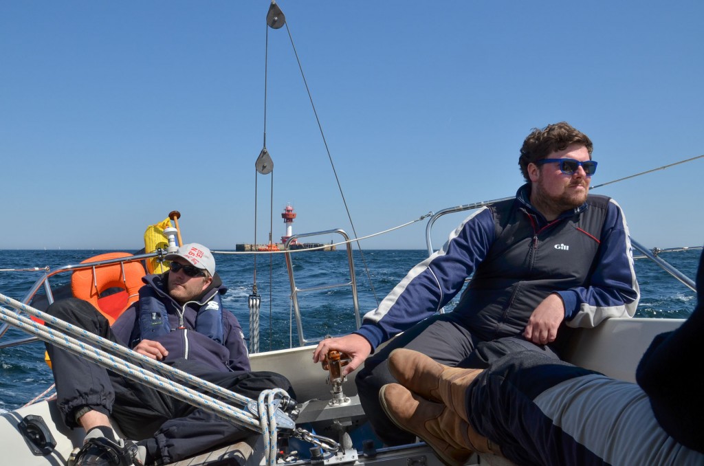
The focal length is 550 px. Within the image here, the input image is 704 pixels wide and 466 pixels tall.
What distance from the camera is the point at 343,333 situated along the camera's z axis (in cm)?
618

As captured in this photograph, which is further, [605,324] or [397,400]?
[605,324]

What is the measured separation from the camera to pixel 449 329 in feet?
6.82

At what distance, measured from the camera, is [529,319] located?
199 centimetres

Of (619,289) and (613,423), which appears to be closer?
(613,423)

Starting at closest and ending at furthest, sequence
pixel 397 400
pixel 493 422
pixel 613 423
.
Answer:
pixel 613 423, pixel 493 422, pixel 397 400

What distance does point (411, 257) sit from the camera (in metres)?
33.9

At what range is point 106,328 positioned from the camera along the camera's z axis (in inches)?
82.1

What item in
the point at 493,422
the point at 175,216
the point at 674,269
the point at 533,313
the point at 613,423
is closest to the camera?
the point at 613,423

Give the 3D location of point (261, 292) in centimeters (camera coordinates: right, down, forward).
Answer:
(-171, 112, 1046)

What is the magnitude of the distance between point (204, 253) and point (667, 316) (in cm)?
625

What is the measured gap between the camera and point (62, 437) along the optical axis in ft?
6.21

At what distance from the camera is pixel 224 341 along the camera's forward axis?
8.72 feet

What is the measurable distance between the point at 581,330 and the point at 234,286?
33.9ft

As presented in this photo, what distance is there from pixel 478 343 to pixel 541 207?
578mm

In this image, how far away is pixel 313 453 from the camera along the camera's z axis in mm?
1484

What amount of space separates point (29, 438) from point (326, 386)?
145cm

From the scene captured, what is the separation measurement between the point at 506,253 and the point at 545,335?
34 centimetres

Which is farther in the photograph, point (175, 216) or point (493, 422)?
point (175, 216)

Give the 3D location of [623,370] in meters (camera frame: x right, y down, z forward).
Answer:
(0.92, 0.47, 1.88)

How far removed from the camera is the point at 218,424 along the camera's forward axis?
1875mm

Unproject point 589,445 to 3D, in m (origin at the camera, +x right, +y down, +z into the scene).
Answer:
(0.41, 0.37, 0.96)

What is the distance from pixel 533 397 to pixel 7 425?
1636mm
